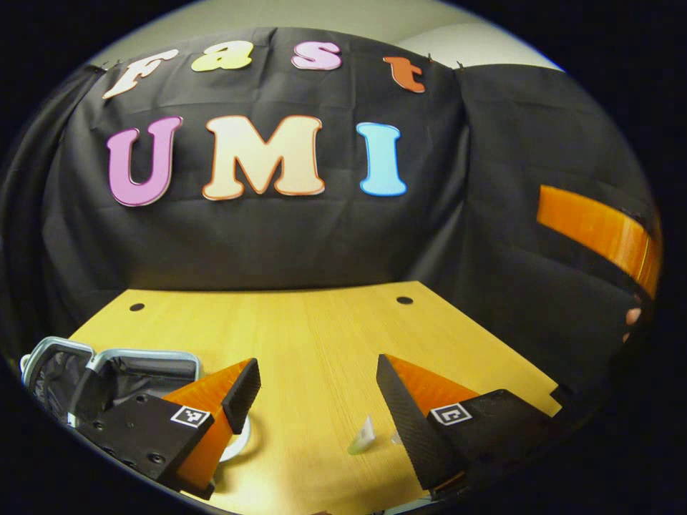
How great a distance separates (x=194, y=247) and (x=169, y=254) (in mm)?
100

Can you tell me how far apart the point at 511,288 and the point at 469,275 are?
20.0cm

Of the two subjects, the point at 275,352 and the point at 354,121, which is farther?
the point at 354,121

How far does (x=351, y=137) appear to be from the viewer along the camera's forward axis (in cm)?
61.0

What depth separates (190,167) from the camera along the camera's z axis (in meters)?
0.502

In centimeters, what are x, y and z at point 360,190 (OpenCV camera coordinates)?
(5.4, -22.9, 66.6)

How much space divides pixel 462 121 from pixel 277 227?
842 millimetres

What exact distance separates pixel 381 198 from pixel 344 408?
0.632 metres

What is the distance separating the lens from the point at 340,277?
29.53 inches

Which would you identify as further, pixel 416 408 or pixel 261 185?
pixel 261 185

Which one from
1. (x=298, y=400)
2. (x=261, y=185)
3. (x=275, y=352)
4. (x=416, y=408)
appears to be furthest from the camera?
(x=261, y=185)

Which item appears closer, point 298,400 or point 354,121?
point 298,400

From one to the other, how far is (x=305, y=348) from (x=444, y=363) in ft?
1.007

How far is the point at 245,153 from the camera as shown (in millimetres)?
539

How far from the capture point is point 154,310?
0.482 meters

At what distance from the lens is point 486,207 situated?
26.76 inches

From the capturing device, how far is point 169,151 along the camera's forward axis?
45.4 centimetres

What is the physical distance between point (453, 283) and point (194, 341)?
91.7cm

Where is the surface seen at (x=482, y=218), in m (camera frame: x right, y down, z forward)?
(0.507, -0.159, 0.709)

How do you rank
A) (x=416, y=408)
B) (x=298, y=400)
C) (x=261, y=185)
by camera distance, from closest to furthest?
(x=416, y=408)
(x=298, y=400)
(x=261, y=185)

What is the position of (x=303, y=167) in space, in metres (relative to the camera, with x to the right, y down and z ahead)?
(-0.108, -0.297, 0.605)

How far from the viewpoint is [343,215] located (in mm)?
676

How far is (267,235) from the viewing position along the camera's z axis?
2.094 feet
